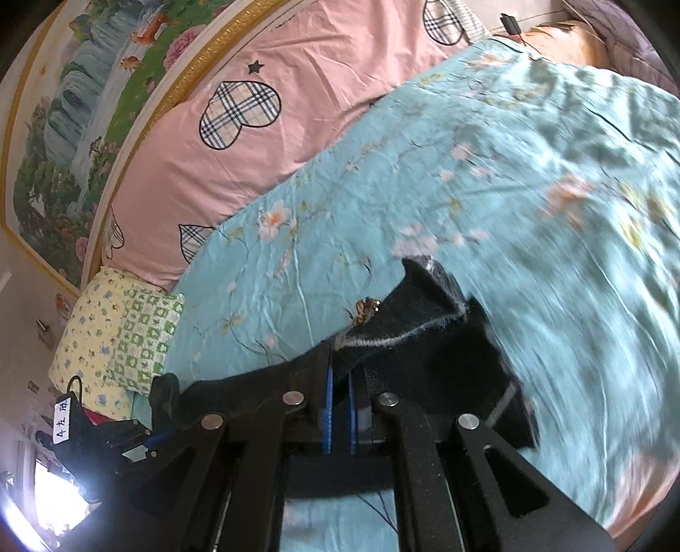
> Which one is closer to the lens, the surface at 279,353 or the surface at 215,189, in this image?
the surface at 279,353
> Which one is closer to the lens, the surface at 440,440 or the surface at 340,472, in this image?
the surface at 440,440
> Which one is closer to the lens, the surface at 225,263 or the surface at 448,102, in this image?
the surface at 448,102
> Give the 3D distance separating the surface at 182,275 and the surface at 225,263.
~25.7 cm
